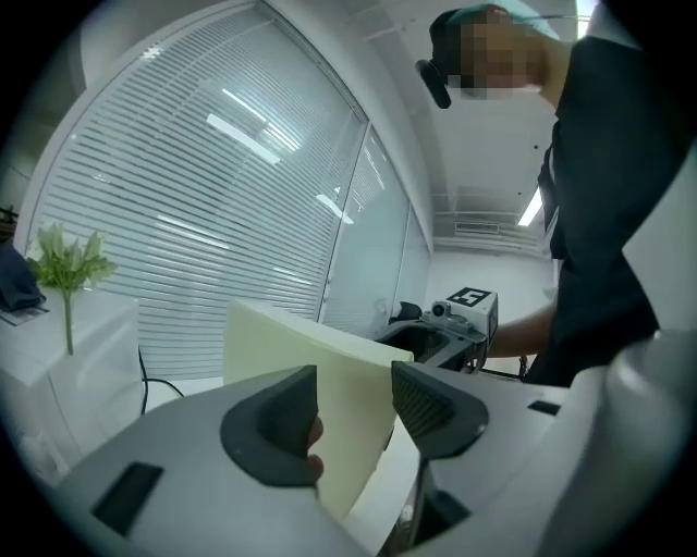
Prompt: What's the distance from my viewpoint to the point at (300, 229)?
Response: roughly 0.677 meters

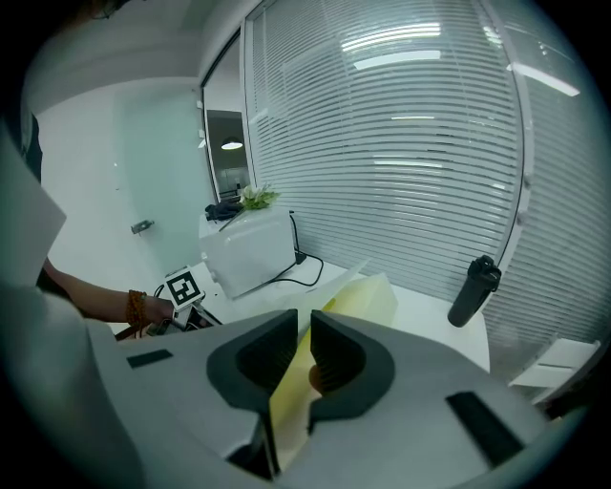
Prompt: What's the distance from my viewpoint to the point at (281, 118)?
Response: roughly 0.542 meters

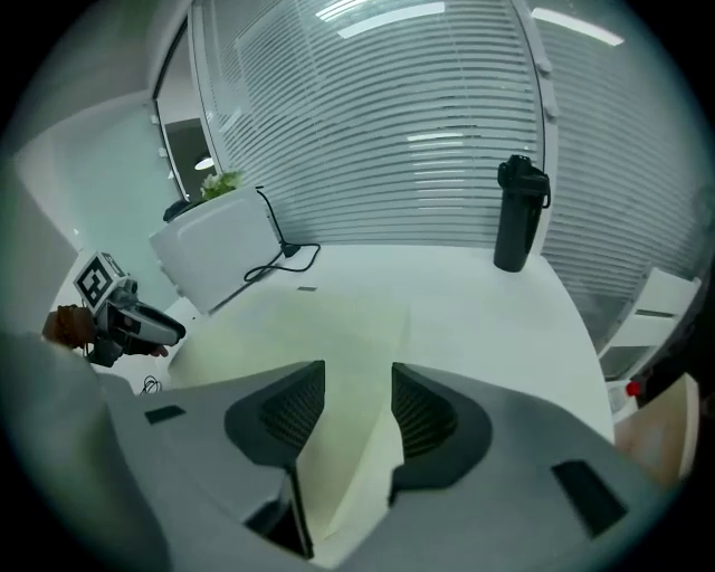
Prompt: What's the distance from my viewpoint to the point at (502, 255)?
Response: roughly 0.277 meters

